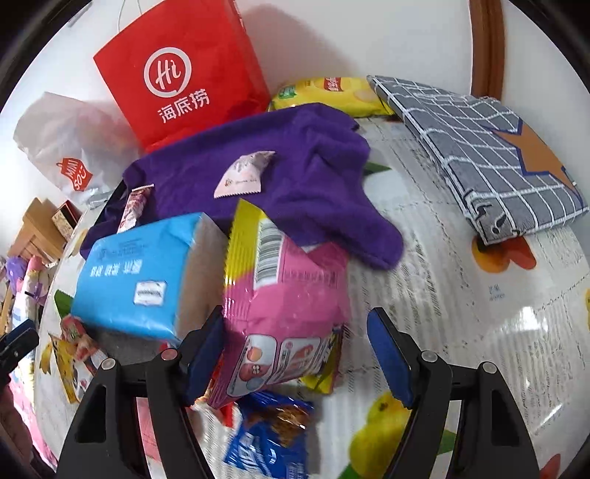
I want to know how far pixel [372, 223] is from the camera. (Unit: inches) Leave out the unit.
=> 5.9
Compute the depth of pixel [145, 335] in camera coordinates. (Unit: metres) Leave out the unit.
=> 0.107
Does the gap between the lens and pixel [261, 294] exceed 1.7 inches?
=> Yes
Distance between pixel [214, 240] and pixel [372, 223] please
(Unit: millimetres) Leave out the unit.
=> 111
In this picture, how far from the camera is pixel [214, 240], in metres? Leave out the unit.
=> 0.153
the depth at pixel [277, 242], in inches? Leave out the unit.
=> 4.3
